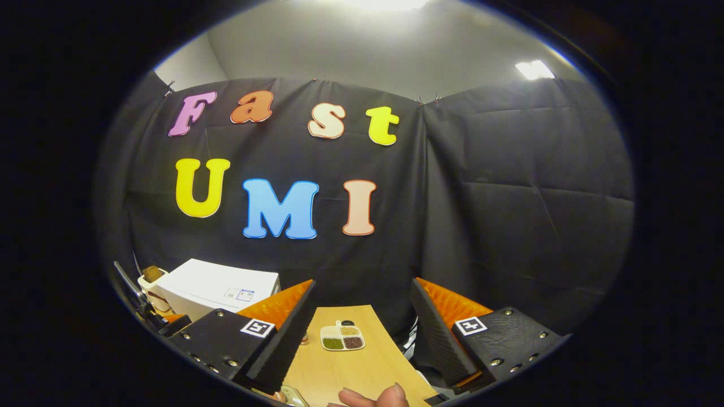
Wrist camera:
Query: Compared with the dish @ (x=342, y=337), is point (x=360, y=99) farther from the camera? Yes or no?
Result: Yes
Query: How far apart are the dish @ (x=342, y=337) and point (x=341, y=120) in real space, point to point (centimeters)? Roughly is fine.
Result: 105 centimeters
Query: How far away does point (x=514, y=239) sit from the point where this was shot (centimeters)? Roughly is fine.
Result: 50 centimeters
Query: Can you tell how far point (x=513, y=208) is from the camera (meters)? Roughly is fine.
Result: 0.52 meters
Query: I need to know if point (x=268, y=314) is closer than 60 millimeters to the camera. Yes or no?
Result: No
